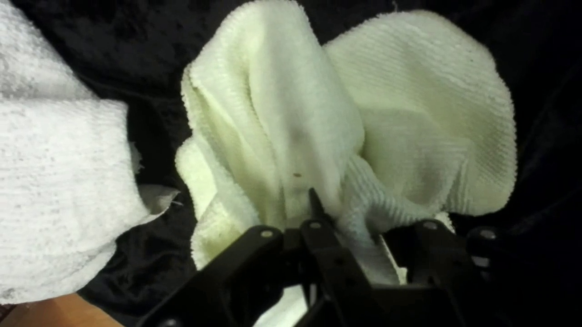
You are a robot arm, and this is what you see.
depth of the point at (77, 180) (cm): 17.0
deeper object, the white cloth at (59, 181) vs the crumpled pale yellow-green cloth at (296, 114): white cloth
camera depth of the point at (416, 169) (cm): 14.2
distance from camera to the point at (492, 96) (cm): 13.5
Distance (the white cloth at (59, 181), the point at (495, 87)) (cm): 20.7
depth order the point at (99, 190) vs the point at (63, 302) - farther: point at (63, 302)
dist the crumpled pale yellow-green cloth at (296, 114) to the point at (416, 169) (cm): 5.6
